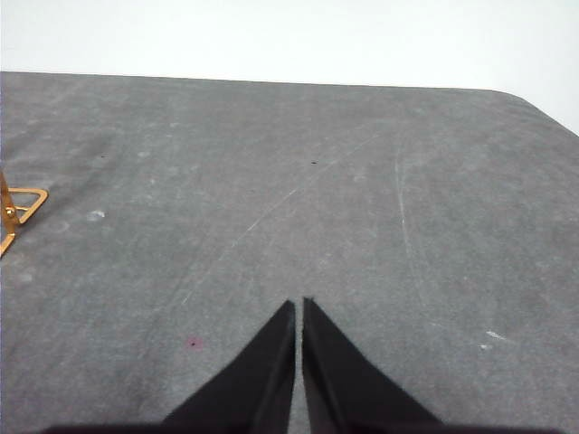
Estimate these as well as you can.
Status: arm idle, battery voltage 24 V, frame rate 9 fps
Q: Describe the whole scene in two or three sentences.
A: A mostly bare, dark grey surface with faint scratches and marks fills most of the view, with a plain white background behind it. Part of a gold or orange-brown object shows at the left edge, and dark pointed gripper fingers reach in from the bottom.
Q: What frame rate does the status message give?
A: 9 fps
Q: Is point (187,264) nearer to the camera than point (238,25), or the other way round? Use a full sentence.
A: Between point (187,264) and point (238,25), the nearer to the camera turns out to be point (187,264).
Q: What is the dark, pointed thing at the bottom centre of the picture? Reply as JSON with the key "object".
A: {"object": "gripper fingers"}
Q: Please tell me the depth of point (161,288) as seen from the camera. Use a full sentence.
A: From the viewpoint of this photo, point (161,288) is 0.293 metres away.
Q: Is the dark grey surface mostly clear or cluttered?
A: Mostly clear
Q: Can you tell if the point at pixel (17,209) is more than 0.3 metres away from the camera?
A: yes
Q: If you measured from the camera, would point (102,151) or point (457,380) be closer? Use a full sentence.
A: Comparing how far point (102,151) and point (457,380) are from the camera, the nearer is point (457,380).
